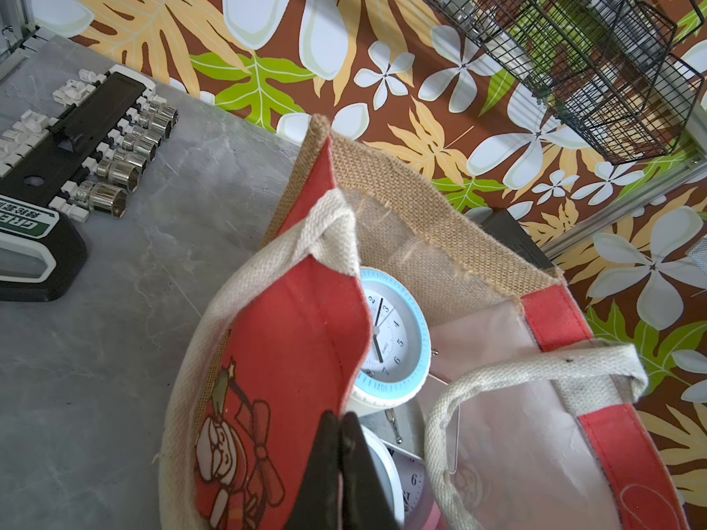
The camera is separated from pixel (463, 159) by 648 millimetres.
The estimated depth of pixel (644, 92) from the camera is 531 millimetres.
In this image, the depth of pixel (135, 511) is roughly 207 millimetres.
